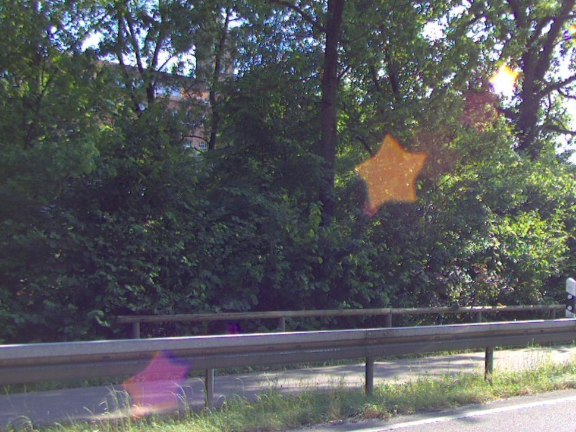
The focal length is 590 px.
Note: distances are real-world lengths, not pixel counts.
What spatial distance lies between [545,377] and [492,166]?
7130mm

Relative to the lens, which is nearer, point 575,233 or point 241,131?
point 241,131

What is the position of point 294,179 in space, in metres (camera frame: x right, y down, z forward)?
(0.15, -0.77, 12.93)

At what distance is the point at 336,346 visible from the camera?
20.9 ft

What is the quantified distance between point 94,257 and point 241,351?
372cm

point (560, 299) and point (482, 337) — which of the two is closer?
point (482, 337)

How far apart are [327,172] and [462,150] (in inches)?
123

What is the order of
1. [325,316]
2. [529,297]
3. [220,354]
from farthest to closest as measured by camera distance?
[529,297], [325,316], [220,354]

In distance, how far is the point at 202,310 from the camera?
29.5ft

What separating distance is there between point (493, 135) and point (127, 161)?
779 cm

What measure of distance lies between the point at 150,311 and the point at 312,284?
9.09 feet

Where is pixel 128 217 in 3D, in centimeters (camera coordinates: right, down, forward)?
(-236, 3, 877)

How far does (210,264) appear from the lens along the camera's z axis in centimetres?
962

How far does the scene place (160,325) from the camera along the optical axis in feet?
29.0

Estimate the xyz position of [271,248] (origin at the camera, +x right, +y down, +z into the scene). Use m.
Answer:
(-0.32, 0.64, 11.93)

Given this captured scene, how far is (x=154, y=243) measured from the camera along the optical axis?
28.7 ft

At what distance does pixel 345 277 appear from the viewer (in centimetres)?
1073

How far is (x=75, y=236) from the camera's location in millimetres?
8309

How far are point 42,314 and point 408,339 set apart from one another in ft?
15.8

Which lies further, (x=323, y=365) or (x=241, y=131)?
(x=241, y=131)

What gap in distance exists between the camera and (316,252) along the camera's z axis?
10647 millimetres

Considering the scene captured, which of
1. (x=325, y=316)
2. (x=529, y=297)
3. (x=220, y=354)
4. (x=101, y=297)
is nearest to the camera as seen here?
(x=220, y=354)

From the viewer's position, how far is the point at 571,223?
1587 centimetres
